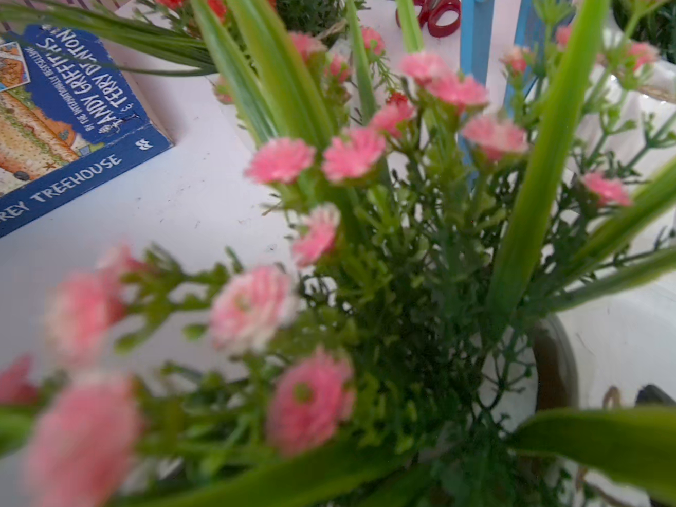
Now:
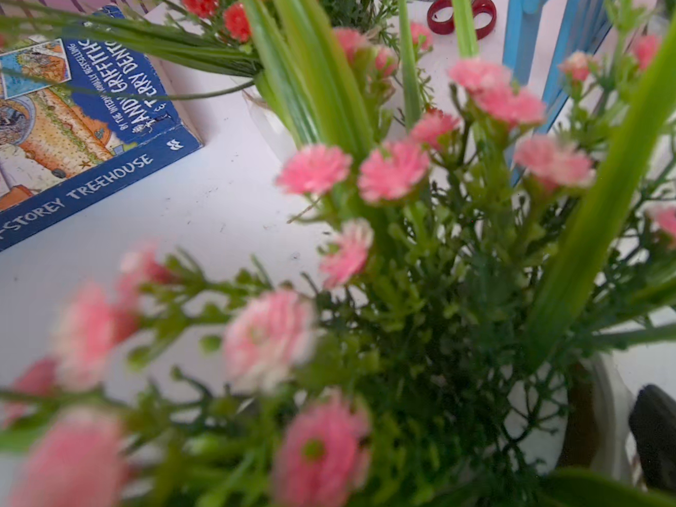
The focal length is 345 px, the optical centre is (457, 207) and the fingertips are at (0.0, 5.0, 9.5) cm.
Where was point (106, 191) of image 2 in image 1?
[72, 192]
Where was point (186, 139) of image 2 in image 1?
[155, 138]
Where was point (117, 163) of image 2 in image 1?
[84, 164]
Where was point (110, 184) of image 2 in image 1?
[77, 185]
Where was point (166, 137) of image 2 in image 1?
[134, 137]
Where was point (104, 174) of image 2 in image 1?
[70, 175]
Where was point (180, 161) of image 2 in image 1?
[150, 160]
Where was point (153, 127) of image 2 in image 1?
[120, 127]
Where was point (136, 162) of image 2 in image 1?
[104, 162]
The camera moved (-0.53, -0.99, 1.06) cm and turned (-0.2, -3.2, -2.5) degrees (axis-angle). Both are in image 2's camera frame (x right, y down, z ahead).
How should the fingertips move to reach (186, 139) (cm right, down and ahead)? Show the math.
Same point in image 1: (155, 138)
Lens distortion: small, but non-square pixels can throw off triangulation
Depth ≈ 23.4 cm
Right of the camera ≈ -18.4 cm
Down from the camera ≈ -4.3 cm
From the fingertips = (right, down, depth) − fingertips = (-18.4, -4.3, 23.4) − (0.0, 5.0, 9.5) = (-18.4, -9.3, 13.9) cm
Between the fingers? no
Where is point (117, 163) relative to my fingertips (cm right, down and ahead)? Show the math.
Same point in image 1: (84, 164)
Lens distortion: small
Corrected for the turn = (84, 164) rotated by (0.2, 3.2, 2.5) degrees = (125, 150)
Disparity in y = 150 − 163 = -13 px
Pixels from centre = 150 − 207 = -57 px
Depth = (focal length × move down − pixels from centre × move ahead) / disparity = (345 × (-0.99) − (-57) × 1.06) / (-13) = (-341.55 − (-60.42)) / (-13) = -281.13 / (-13) = 21.6 cm
Right of the camera ≈ -21.4 cm
Down from the camera ≈ -2.6 cm
From the fingertips = (right, down, depth) − fingertips = (-21.4, -2.6, 21.6) − (0.0, 5.0, 9.5) = (-21.4, -7.6, 12.1) cm
Between the fingers? no
